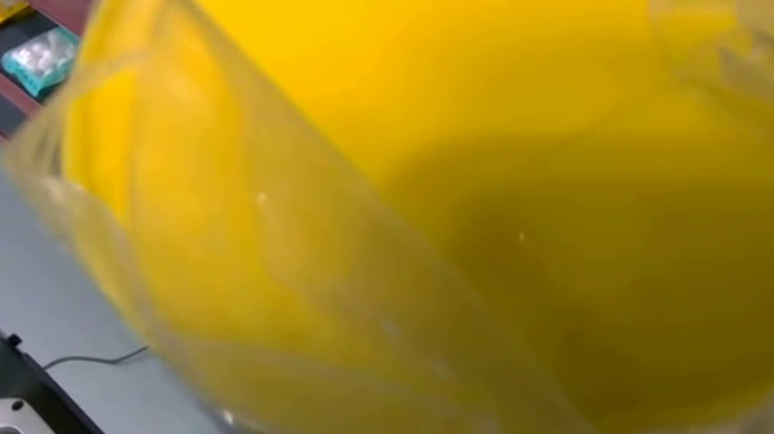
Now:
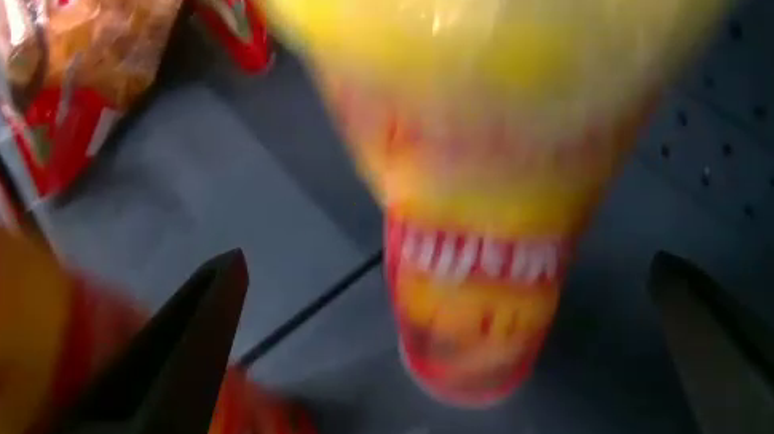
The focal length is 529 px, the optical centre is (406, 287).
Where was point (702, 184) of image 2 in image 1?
out of view
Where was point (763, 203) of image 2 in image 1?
out of view
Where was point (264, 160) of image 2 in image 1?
out of view
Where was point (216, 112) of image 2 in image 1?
out of view
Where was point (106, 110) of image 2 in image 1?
out of view
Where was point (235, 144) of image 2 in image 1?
out of view
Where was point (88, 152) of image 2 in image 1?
out of view
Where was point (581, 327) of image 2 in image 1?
out of view
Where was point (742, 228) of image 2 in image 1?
out of view
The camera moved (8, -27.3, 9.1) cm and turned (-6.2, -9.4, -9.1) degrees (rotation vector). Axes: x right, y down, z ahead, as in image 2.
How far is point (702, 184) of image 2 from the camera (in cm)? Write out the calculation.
In image 1: out of view, so can't triangulate
Depth by eye ≈ 26.3 cm
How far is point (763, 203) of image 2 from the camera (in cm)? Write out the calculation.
In image 1: out of view, so can't triangulate
Depth by eye ≈ 24.5 cm
